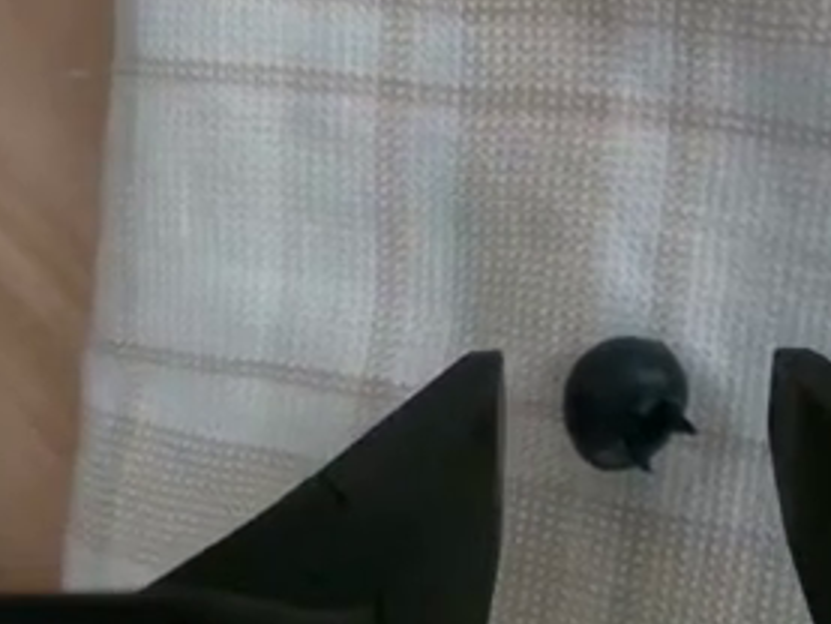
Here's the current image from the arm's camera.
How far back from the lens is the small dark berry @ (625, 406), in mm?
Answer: ~112mm
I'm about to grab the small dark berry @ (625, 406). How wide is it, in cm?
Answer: ~1.4cm
